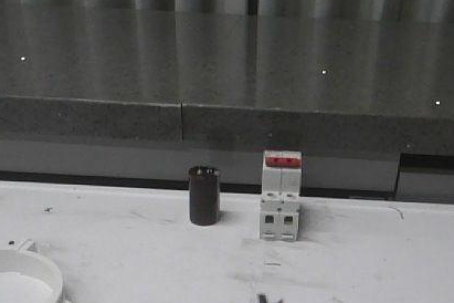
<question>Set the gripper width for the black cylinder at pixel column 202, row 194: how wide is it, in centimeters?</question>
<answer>2.8 centimeters.</answer>
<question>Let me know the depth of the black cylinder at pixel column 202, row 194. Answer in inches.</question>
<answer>20.0 inches.</answer>
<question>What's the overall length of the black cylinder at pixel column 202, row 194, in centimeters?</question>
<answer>5.7 centimeters.</answer>
